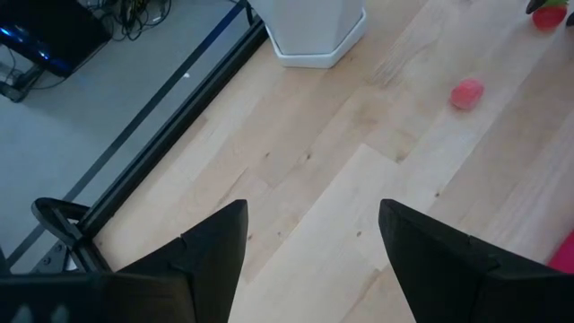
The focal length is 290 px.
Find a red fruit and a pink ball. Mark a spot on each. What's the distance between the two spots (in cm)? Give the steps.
Red fruit: pixel (549, 16), depth ~ 30.2 cm
Pink ball: pixel (467, 92), depth ~ 28.9 cm
Offset across the image ~ 12.5 cm
Depth offset = 30.2 - 28.9 = 1.3 cm
Straight-line distance = sqrt(offset across the image**2 + depth offset**2) = sqrt(12.5**2 + 1.3**2) = 12.6 cm
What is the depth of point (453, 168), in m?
0.285
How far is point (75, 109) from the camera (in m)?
1.849
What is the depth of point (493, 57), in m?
0.312
